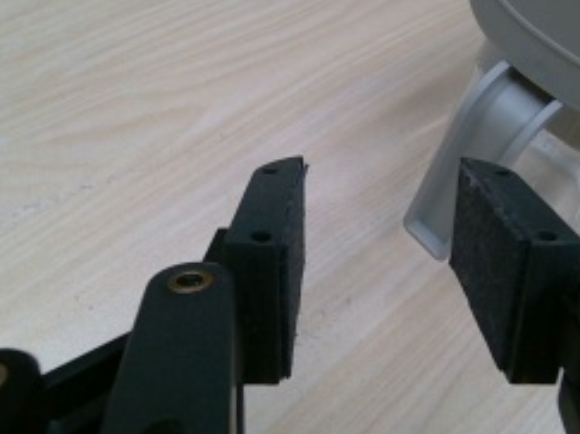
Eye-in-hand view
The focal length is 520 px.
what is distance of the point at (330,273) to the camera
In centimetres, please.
Approximately 20.6 centimetres.

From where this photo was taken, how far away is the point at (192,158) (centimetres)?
Approximately 23.3 centimetres.

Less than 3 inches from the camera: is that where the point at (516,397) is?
No.

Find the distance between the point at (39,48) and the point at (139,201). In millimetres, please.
Approximately 108 millimetres.

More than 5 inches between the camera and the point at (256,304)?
No.

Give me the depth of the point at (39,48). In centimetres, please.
Approximately 26.5 centimetres.

